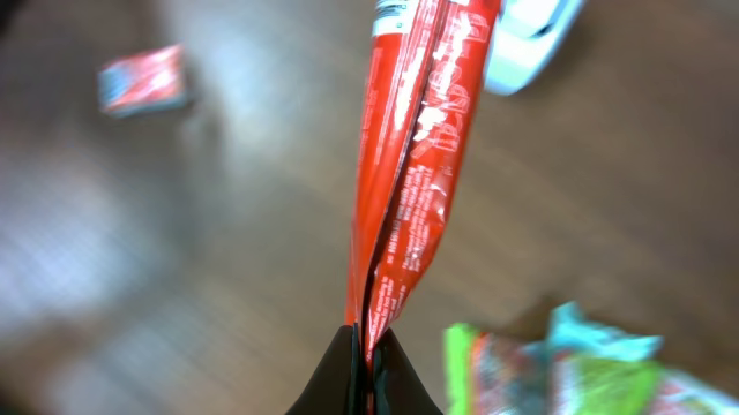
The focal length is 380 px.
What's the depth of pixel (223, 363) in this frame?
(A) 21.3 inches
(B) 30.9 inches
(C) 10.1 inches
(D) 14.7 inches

(D) 14.7 inches

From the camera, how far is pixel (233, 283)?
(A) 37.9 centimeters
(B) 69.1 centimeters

(A) 37.9 centimeters

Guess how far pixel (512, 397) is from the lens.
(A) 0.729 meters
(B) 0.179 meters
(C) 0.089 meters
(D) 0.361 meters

(D) 0.361 meters

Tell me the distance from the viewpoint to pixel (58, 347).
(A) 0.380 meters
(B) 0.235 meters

(A) 0.380 meters

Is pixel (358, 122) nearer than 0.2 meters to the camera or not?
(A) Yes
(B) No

(B) No

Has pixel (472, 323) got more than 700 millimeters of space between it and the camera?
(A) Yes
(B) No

(B) No

